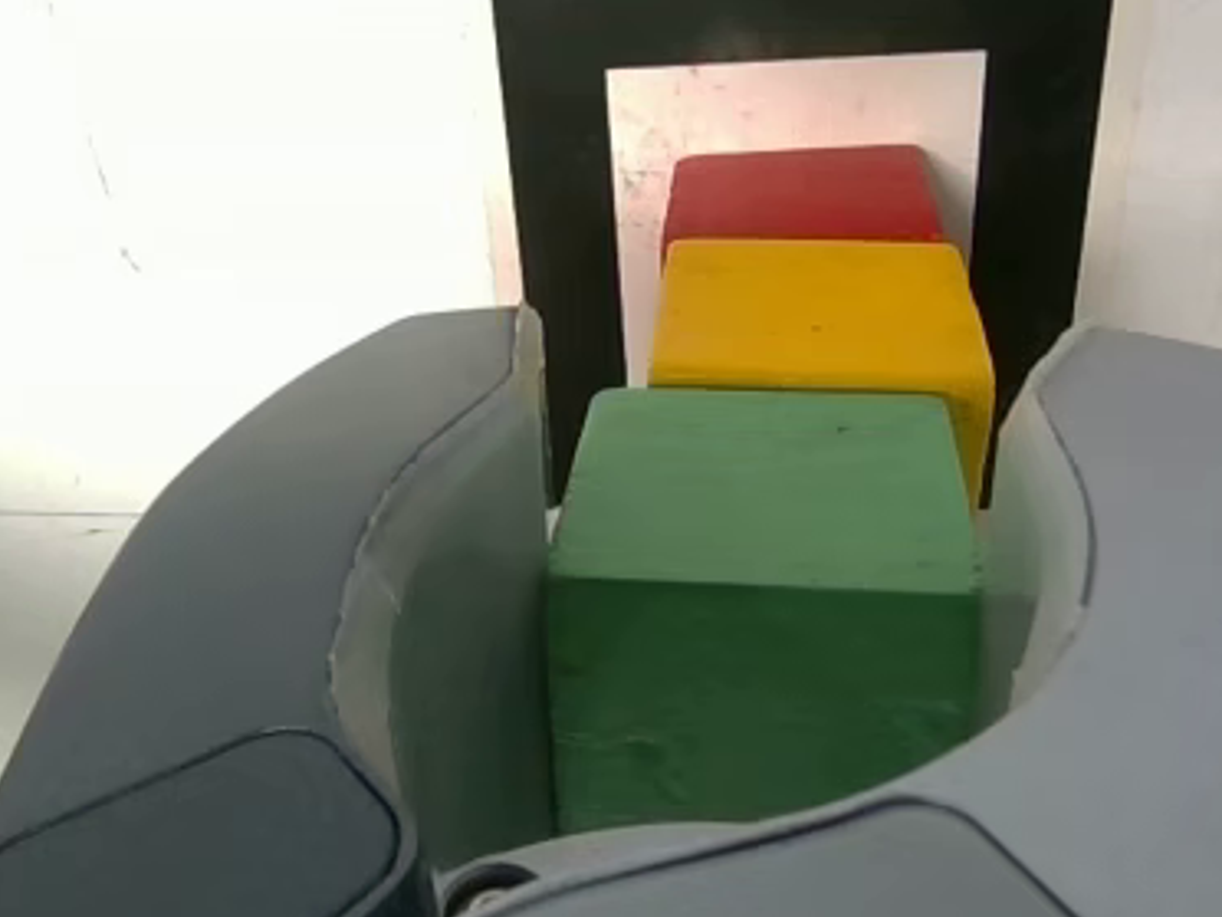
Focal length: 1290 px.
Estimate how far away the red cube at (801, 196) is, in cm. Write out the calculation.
True size ~ 4.2 cm
Opposite edges: (667, 198), (937, 195)
Size in pixels = sqrt((937 - 667)**2 + (198 - 195)**2) = 270 px
Distance = focal length * true size / size in pixels = 1290 * 4.2 / 270 = 20.1 cm
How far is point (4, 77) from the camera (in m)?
0.233
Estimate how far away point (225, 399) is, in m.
0.262
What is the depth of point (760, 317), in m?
0.162
